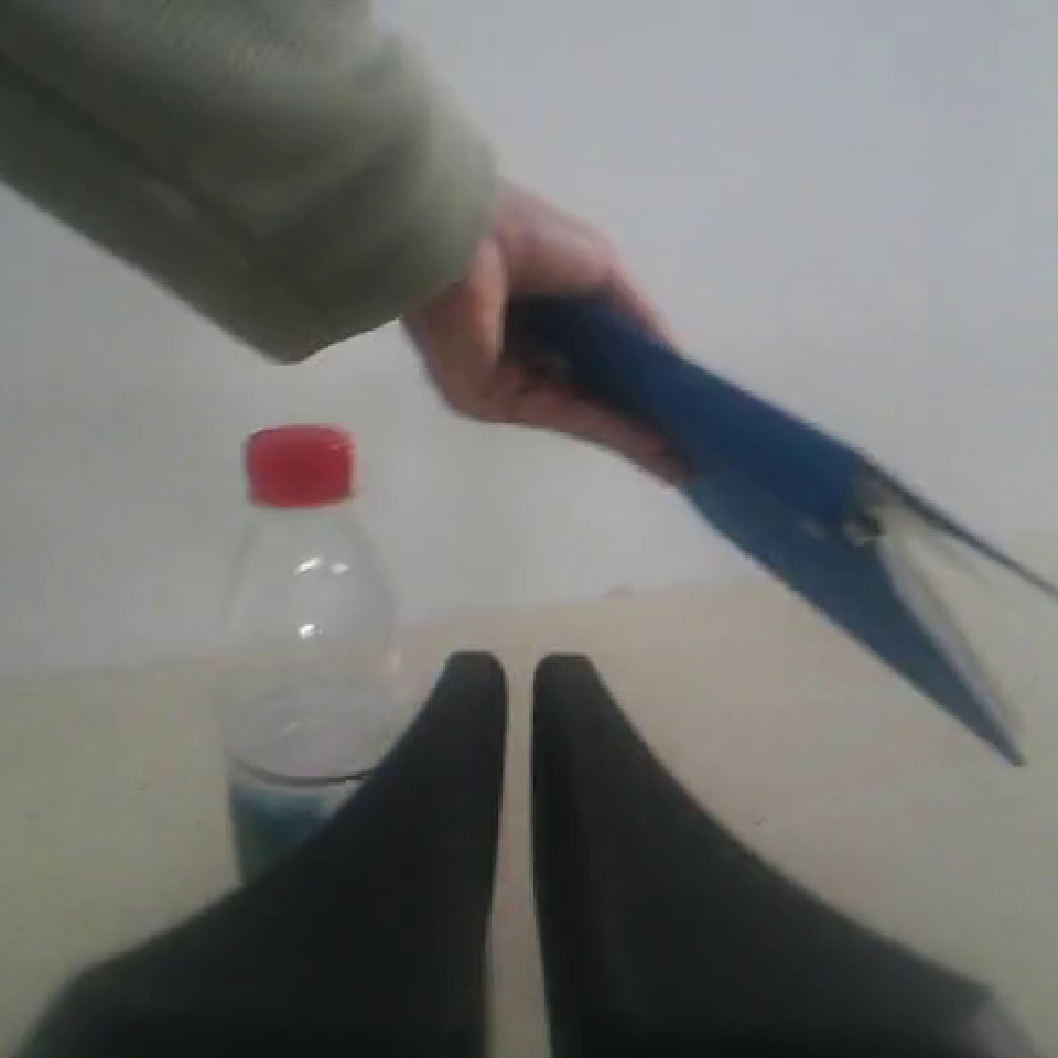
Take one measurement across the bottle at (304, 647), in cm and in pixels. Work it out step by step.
Actual size: about 5.2 cm
Endpoints: (233, 655), (396, 638)
Apparent size = sqrt((396 - 233)^2 + (655 - 638)^2) = 164 px
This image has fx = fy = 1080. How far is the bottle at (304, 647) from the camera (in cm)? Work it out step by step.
Depth = focal length * actual size / apparent size = 1080 * 5.2 / 164 = 34.2 cm
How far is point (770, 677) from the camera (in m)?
0.652
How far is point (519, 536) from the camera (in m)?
0.747
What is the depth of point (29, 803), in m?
0.559
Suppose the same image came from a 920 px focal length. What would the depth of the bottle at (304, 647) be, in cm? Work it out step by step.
Depth = focal length * actual size / apparent size = 920 * 5.2 / 164 = 29.2 cm
